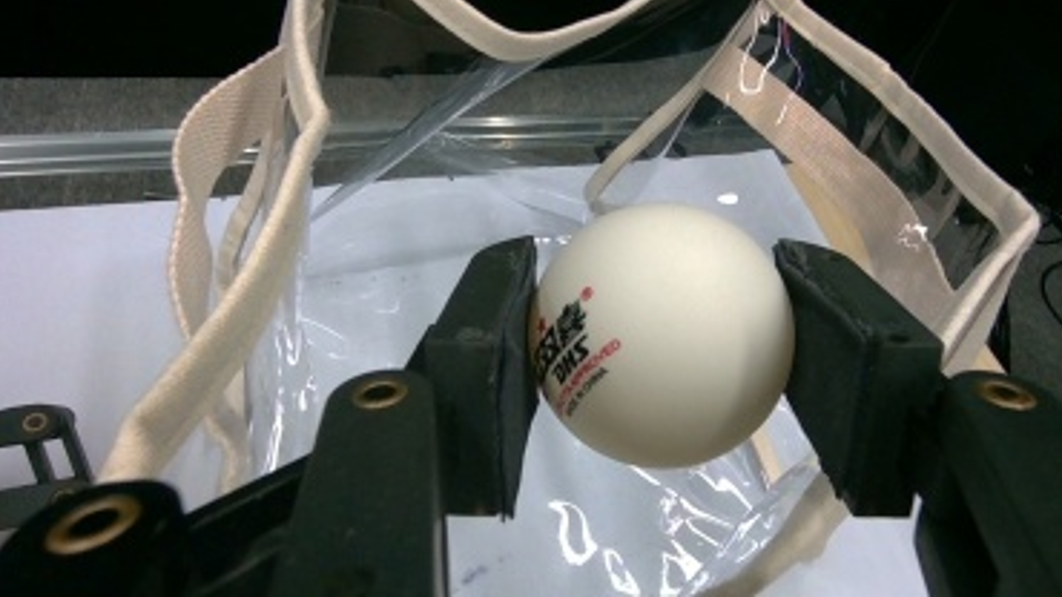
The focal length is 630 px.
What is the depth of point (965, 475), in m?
0.062
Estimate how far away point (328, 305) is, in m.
0.327
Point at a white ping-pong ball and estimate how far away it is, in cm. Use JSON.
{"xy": [661, 305], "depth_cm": 8.2}
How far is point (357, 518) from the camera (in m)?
0.052
